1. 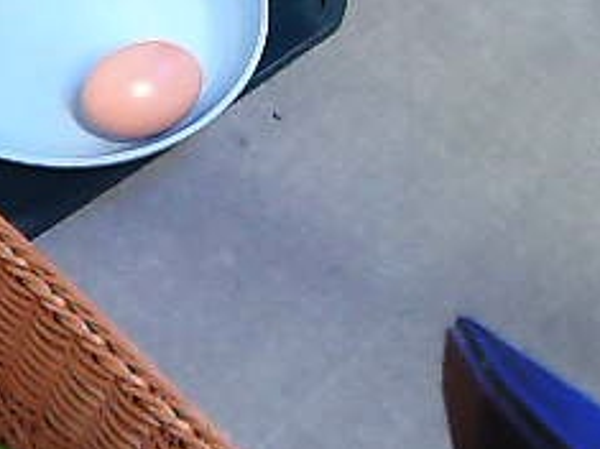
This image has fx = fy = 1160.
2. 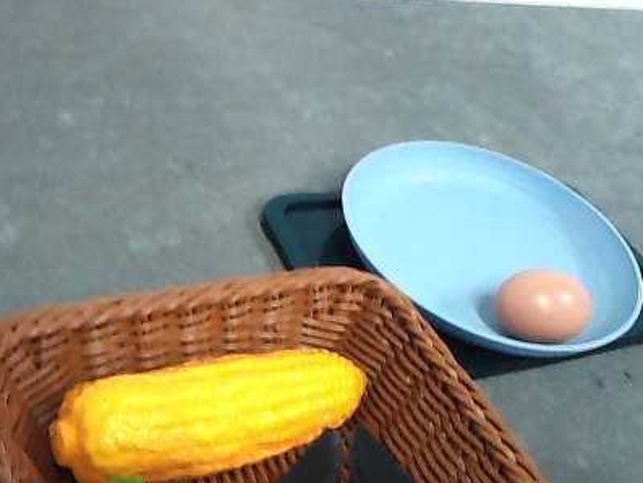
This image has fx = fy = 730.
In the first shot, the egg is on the left.
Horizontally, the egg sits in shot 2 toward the right.
